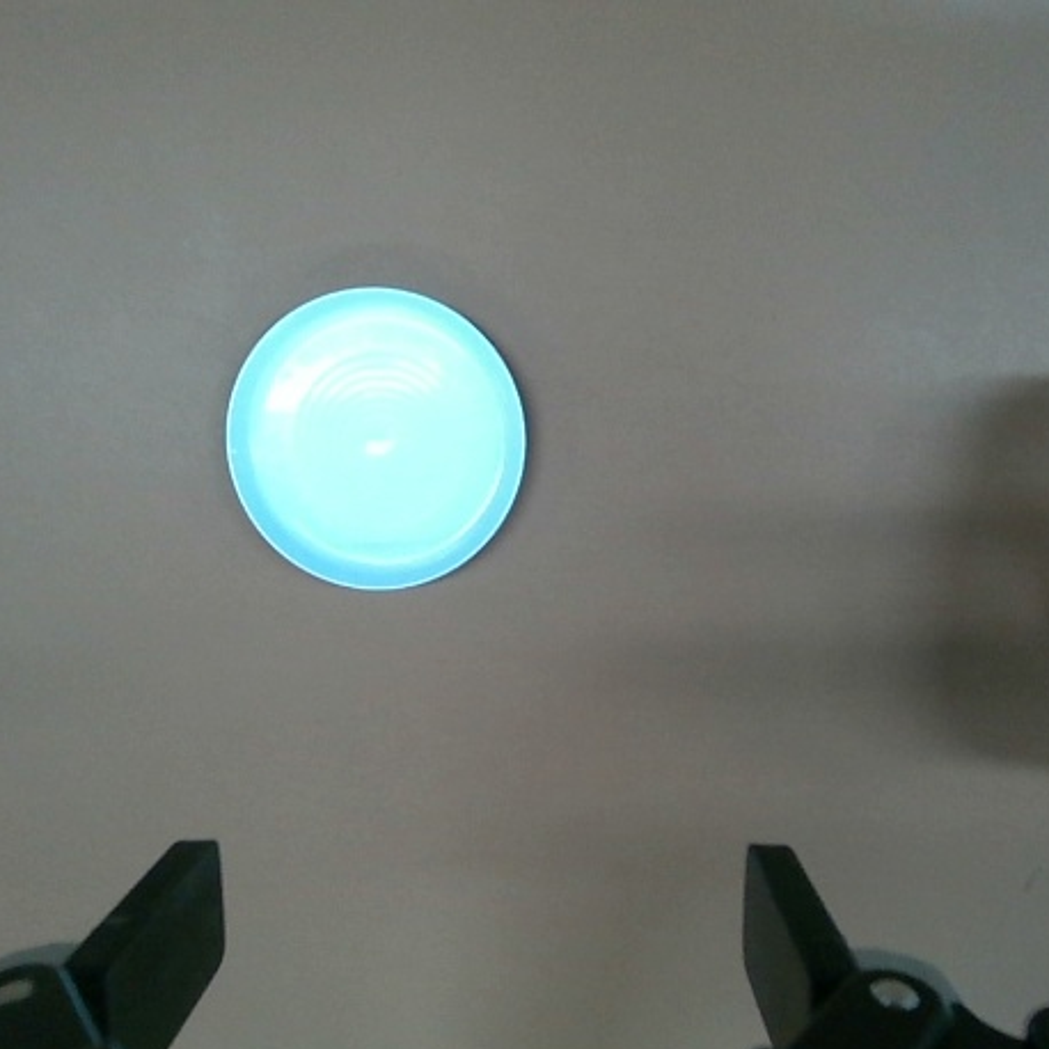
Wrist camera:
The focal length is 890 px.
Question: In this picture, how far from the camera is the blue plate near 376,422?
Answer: 0.558 m

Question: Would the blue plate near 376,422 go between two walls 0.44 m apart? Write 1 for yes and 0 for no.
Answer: 1

